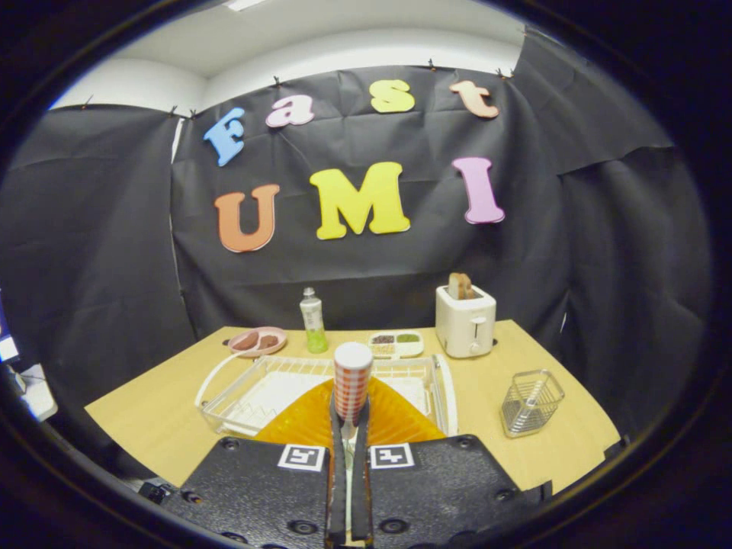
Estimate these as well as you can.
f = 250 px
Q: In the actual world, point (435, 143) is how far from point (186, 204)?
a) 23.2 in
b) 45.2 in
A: b
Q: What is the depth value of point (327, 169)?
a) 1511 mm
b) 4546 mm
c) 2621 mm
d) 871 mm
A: d
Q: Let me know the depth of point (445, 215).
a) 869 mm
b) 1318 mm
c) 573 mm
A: a
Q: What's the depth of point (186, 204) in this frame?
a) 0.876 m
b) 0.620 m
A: a
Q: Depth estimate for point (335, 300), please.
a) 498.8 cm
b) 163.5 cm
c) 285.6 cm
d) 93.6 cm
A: d
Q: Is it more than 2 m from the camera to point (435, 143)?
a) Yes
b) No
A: b
